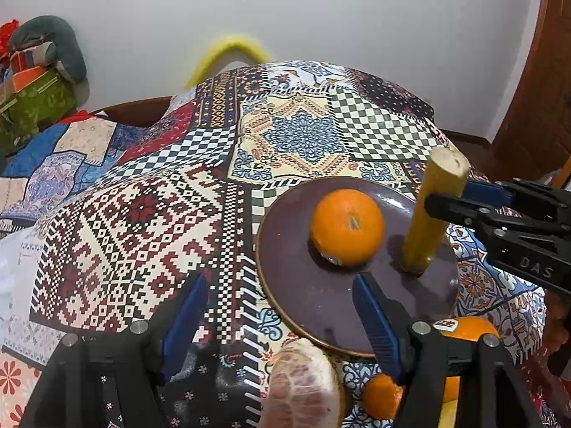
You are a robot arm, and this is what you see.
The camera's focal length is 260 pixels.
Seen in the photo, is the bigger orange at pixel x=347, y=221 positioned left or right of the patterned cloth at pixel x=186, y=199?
Right.
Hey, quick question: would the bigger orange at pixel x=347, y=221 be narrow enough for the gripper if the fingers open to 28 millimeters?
No.
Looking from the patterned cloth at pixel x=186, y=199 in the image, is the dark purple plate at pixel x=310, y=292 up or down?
Down.
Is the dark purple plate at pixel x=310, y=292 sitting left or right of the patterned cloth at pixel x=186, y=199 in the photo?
Right.
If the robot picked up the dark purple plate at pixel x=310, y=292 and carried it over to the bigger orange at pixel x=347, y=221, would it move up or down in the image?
Up.
